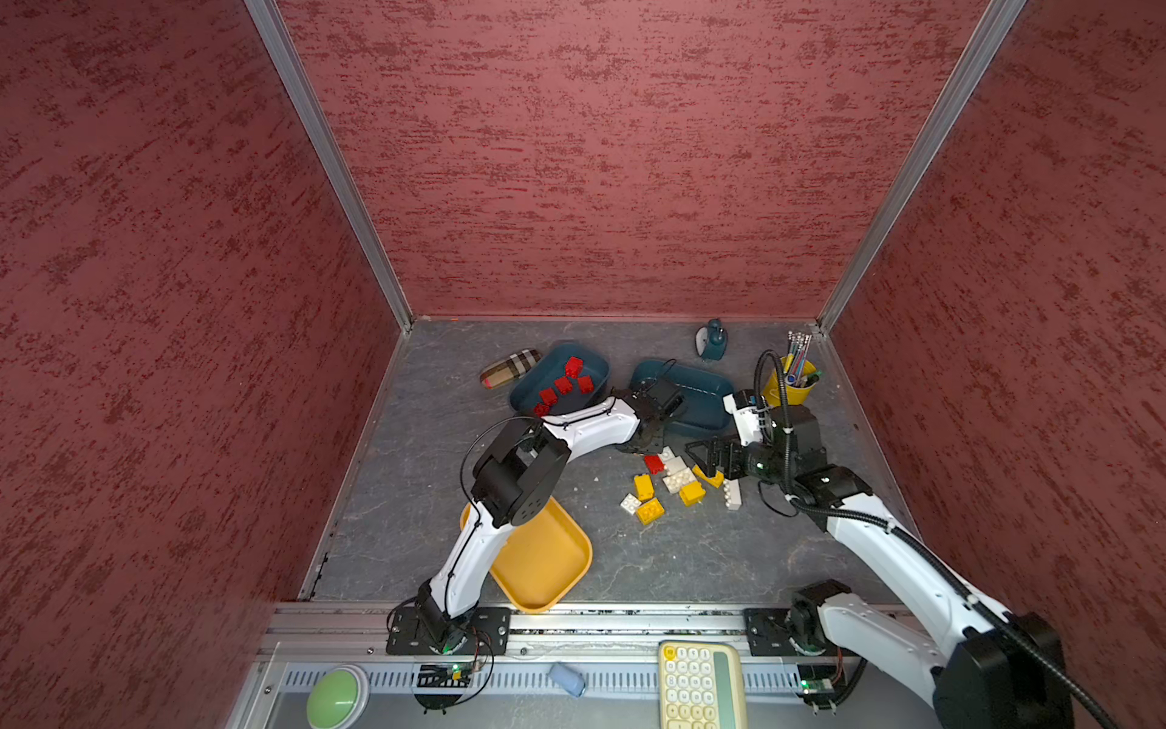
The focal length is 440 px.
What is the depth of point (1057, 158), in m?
0.655
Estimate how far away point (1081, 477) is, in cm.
61.5
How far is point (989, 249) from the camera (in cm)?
76.9
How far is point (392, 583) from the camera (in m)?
0.801
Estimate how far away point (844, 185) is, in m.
0.979
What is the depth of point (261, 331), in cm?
73.9
